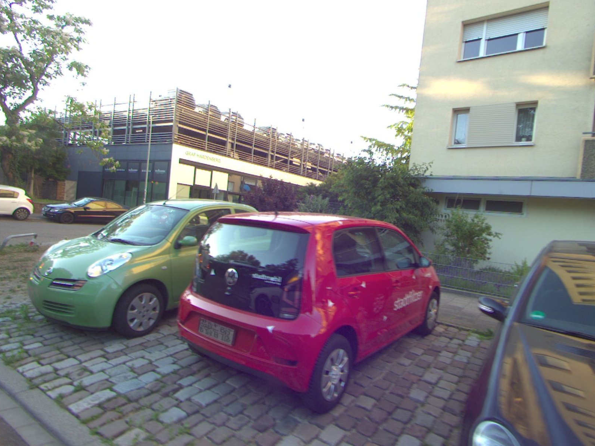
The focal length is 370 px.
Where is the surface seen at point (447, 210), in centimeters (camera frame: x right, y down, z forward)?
(504, -42, 1222)

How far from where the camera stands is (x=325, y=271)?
9.14 feet

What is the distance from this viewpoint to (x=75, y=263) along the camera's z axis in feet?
13.1

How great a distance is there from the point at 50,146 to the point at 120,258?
32.8 metres

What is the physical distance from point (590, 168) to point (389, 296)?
9.34m

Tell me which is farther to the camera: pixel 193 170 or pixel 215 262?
pixel 193 170

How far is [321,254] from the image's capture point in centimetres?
281

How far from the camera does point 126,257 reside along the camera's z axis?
4.12m

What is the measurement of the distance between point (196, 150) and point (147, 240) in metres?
26.0

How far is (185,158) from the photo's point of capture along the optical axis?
1124 inches

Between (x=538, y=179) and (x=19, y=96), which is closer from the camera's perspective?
(x=538, y=179)

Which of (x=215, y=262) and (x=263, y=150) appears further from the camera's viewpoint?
(x=263, y=150)

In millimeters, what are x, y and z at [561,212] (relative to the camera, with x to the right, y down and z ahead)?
(7478, -289, 10220)

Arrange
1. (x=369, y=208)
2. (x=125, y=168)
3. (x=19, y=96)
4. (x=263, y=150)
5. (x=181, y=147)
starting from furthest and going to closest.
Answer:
1. (x=263, y=150)
2. (x=125, y=168)
3. (x=181, y=147)
4. (x=19, y=96)
5. (x=369, y=208)

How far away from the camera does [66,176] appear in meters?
31.1

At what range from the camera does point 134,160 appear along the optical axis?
3030cm

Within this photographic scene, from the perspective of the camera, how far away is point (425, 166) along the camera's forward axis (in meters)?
12.6

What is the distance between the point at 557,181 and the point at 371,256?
8.87 metres

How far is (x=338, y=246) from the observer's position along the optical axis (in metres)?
2.99

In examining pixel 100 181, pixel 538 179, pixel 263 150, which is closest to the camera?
pixel 538 179

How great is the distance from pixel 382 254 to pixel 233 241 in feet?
4.88

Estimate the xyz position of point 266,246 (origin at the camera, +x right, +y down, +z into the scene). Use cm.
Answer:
(-26, 19, 303)

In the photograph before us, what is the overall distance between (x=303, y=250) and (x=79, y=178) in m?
38.4
